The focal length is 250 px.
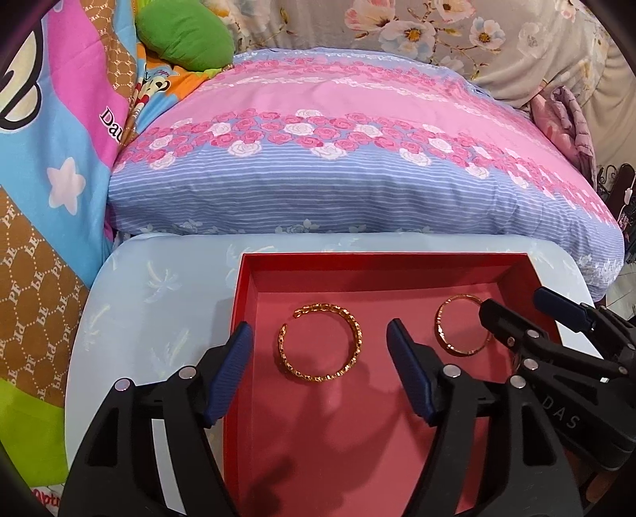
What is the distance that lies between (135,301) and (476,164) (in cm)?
43.2

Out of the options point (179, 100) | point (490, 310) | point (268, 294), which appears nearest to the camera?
point (490, 310)

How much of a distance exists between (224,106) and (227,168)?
19.1 cm

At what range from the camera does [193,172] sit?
22.5 cm

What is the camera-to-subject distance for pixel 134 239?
22.4 cm

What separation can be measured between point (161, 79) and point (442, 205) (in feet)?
1.913

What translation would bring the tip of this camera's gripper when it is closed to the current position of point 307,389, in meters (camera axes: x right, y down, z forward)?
(-0.007, 0.053, 0.017)

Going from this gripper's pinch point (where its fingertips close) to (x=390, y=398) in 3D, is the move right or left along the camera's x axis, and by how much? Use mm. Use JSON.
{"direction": "right", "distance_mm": 51}

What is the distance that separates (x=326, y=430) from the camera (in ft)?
0.428

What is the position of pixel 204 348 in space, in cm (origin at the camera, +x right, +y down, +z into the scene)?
(-8.5, 6.7, 16.0)

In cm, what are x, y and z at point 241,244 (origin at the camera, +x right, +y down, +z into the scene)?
(-7.1, -1.3, 21.8)

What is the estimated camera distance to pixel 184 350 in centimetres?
15.7

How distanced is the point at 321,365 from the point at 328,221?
0.159 meters

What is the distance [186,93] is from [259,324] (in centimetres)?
50.3

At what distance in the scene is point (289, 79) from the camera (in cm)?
42.5

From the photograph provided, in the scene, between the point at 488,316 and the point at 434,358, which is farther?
the point at 488,316

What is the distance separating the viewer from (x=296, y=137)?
262mm

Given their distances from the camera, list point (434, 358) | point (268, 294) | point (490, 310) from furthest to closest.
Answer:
point (268, 294) > point (490, 310) > point (434, 358)

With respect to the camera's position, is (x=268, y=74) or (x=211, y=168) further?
(x=268, y=74)

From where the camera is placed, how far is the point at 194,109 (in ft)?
1.061

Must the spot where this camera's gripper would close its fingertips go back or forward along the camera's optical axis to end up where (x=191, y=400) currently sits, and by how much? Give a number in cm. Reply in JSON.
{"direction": "back", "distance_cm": 6.9}

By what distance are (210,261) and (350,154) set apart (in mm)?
179

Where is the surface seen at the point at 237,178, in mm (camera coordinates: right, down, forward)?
(-81, -80, 227)

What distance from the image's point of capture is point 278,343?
0.162m

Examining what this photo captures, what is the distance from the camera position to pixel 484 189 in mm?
243

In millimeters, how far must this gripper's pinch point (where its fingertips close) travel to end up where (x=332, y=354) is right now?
46

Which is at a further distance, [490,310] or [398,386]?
[398,386]
